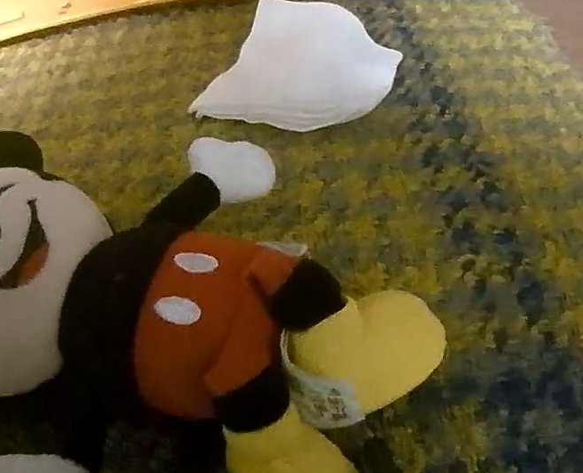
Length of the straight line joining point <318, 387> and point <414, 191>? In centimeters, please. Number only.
9.5
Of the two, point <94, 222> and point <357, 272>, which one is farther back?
point <357, 272>
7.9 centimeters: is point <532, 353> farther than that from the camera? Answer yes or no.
yes
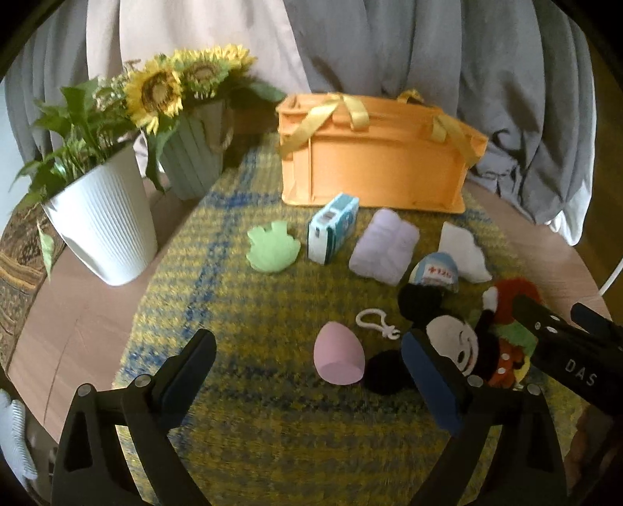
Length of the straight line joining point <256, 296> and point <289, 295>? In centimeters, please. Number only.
3.2
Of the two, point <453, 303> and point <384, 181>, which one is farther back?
point <384, 181>
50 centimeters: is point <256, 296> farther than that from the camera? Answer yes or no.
no
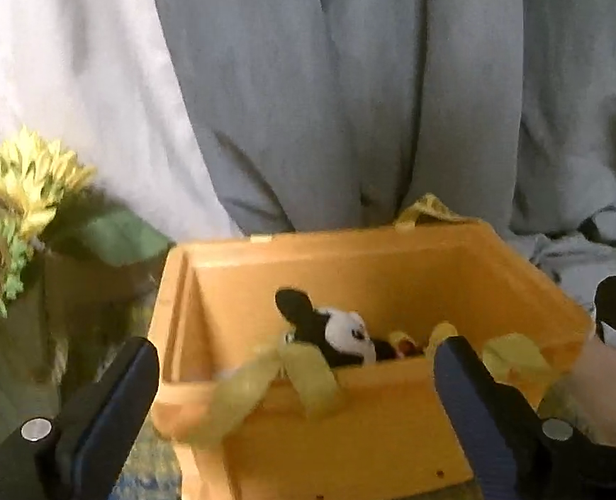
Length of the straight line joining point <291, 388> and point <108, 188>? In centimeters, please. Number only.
27.2
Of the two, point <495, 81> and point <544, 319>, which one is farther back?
point <495, 81>
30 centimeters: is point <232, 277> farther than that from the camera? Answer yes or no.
yes
